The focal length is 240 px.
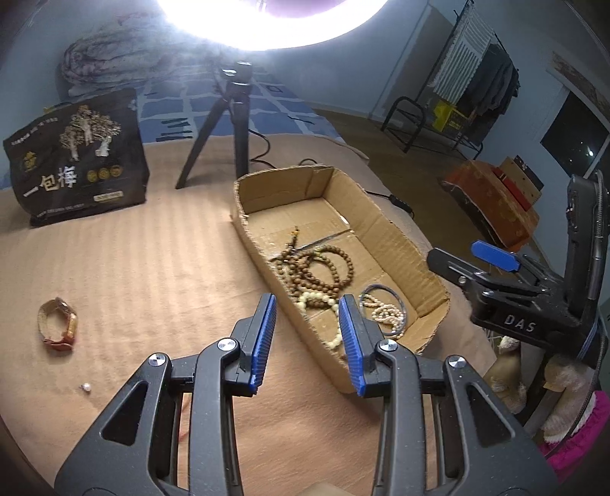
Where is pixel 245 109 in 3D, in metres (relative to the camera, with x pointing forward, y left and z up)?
(0.245, 0.072, 0.158)

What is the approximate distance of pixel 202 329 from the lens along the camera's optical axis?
0.209 m

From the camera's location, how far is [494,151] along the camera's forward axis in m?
2.018

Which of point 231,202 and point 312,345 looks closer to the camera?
point 312,345

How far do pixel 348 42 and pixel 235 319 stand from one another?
188.6cm

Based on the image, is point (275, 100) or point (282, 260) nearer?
point (282, 260)

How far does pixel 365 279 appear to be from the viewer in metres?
0.303

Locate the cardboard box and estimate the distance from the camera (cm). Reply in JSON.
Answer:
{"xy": [397, 237], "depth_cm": 30.2}

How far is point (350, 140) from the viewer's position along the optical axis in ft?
4.703

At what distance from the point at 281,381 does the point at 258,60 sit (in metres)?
1.672

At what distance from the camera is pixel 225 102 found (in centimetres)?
23.7

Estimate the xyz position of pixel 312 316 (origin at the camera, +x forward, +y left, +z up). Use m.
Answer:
(0.248, -0.007, -0.082)

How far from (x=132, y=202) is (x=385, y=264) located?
37.4cm

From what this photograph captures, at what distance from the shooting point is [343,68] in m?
1.439

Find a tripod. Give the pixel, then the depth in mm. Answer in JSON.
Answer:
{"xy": [241, 127], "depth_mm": 255}

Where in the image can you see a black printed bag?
(76,168)

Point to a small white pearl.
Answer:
(86, 387)

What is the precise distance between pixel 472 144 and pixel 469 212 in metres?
1.515

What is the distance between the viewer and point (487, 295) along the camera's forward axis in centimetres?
9.8

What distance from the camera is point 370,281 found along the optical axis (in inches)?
11.96

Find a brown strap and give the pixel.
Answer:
(57, 324)

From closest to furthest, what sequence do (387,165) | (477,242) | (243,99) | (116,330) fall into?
(116,330)
(477,242)
(243,99)
(387,165)
